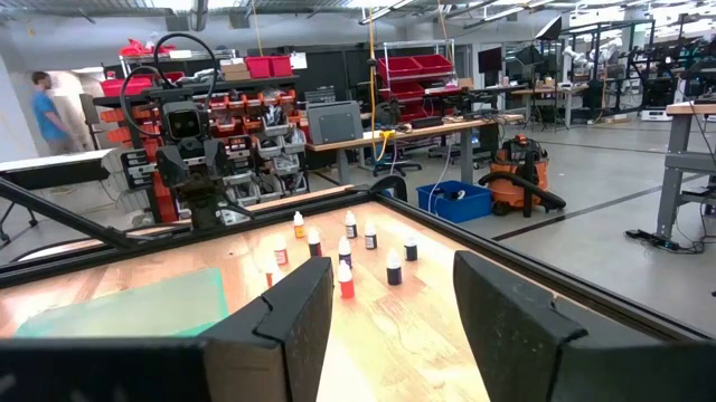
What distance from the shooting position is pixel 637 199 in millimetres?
2885

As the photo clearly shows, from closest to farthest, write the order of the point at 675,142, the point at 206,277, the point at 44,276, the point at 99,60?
the point at 206,277, the point at 44,276, the point at 675,142, the point at 99,60

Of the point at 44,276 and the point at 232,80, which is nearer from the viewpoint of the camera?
the point at 44,276

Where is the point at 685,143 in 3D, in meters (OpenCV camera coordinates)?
(1.923, -0.353, 2.111)

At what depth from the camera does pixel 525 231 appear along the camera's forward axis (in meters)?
2.550

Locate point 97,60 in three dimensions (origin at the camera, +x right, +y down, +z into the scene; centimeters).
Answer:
(-335.1, -182.0, 455.8)

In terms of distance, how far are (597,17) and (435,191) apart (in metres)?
4.306

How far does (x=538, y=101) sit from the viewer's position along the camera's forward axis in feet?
17.876

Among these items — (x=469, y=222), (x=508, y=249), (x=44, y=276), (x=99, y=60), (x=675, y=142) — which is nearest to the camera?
(x=508, y=249)

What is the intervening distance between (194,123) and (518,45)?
5785 mm

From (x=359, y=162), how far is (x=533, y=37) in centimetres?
362.5

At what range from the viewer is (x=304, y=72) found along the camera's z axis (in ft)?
14.180

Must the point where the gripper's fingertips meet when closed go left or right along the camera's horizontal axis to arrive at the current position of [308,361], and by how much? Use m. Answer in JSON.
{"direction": "left", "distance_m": 0.021}

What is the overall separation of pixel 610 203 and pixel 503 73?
236.6 centimetres

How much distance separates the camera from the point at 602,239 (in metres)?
2.310

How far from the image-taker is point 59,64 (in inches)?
175.12

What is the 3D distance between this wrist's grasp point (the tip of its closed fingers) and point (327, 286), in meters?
0.027

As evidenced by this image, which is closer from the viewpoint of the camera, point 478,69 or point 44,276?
point 44,276

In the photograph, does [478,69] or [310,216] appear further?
[478,69]

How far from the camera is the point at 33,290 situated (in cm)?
56.8

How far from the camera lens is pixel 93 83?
4.552m

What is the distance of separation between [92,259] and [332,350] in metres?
0.525

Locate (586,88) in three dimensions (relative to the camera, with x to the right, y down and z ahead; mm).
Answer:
(3266, -1649, 5148)

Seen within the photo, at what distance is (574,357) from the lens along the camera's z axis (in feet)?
0.183

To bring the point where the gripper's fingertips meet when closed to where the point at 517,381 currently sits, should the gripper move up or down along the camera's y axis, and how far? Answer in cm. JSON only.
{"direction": "down", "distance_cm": 1.7}

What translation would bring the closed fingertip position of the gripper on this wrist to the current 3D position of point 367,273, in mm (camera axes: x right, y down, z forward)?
(0, 82, 406)

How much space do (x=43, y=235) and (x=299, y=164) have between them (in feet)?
9.191
